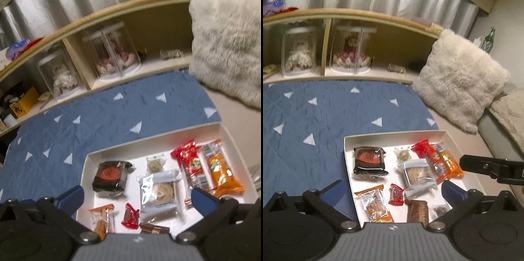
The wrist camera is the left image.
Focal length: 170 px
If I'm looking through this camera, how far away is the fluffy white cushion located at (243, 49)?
Roughly 0.309 metres from the viewpoint.
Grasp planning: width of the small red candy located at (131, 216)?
Around 0.029 metres, I'd say.
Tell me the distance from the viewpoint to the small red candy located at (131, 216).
Depth: 0.297 metres.
